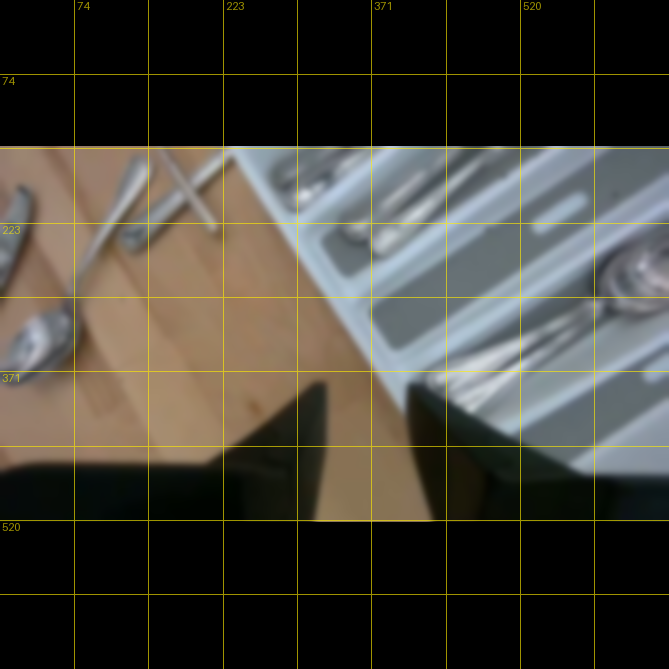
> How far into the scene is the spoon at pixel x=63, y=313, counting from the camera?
23.3 cm
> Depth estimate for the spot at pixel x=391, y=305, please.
22.3 cm
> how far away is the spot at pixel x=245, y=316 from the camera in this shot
23.5 cm
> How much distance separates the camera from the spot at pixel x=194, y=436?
23.0 cm
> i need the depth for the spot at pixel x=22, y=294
24.5 cm
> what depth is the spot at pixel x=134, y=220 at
24.1 cm
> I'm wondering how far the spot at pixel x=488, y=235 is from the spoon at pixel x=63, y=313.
29.5 cm
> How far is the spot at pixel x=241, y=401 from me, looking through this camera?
23.0 cm
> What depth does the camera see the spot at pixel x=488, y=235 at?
22.2 cm
